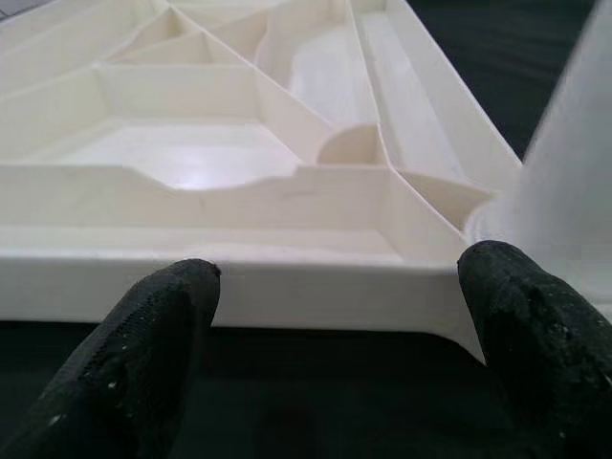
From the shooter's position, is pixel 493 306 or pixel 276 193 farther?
pixel 276 193

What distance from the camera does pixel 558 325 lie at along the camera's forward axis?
0.07 metres

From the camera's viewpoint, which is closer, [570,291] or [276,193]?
[570,291]

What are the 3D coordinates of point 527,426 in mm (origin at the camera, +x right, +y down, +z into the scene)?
(39, 35, 68)

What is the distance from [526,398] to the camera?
0.225 ft

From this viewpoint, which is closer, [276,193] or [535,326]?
[535,326]

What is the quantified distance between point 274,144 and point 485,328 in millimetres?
150

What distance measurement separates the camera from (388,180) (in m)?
0.14

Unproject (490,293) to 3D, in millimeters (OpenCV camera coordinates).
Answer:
(39, 14, 82)

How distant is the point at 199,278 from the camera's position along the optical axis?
86 millimetres

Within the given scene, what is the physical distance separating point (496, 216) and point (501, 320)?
0.05 metres

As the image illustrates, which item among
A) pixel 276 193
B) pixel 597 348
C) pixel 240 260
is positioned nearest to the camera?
pixel 597 348

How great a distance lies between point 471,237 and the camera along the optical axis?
11.3cm

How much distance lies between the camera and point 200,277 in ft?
0.28

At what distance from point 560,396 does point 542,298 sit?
1.6 cm

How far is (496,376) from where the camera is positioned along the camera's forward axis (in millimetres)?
79

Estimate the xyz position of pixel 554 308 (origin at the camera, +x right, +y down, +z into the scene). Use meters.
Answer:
(0.043, 0.014, 0.067)

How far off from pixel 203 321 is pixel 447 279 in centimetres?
6.2

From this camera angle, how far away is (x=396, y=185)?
0.447 ft

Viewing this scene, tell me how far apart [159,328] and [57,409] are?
1.9 cm

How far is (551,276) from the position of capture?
7.5 centimetres

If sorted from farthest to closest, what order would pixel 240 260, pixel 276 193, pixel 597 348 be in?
pixel 276 193 → pixel 240 260 → pixel 597 348

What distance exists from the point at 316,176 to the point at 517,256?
7.5 cm
